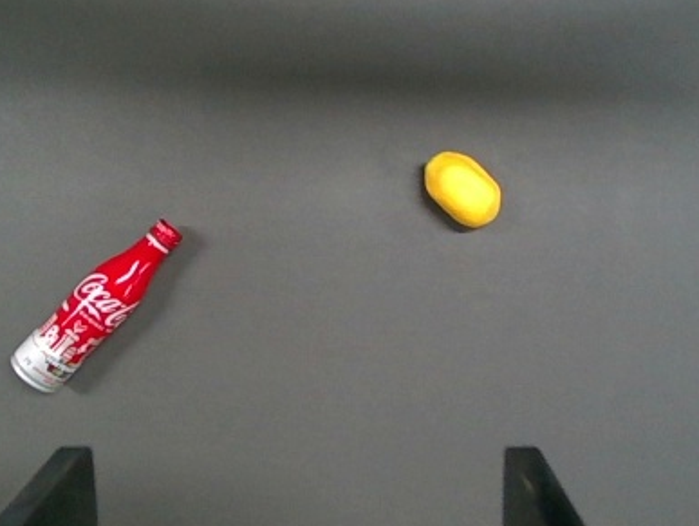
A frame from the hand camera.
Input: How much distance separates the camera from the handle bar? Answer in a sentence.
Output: I don't see any handle bar in this image.
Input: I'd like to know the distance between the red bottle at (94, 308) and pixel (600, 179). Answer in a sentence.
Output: I get 20.2 in.
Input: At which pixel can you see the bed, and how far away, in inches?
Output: This photo doesn't show any bed.
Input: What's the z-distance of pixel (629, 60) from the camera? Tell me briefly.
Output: Looks like 28.2 in.
